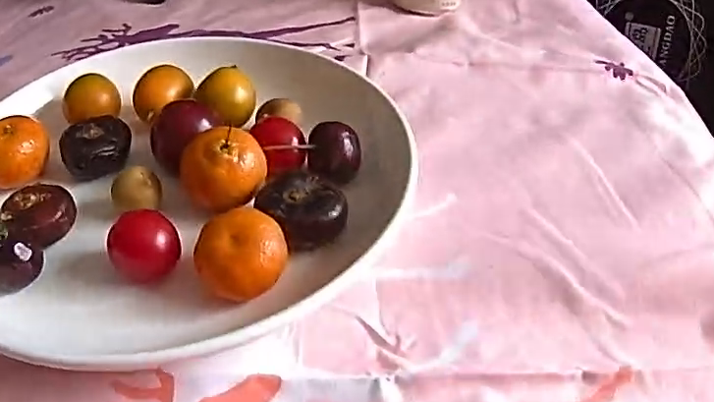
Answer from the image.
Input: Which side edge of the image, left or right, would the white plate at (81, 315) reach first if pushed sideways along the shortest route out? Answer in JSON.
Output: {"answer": "left"}
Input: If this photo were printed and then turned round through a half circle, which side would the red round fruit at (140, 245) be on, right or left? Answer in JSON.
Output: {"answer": "right"}
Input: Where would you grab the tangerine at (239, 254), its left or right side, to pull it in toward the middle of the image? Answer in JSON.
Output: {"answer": "right"}
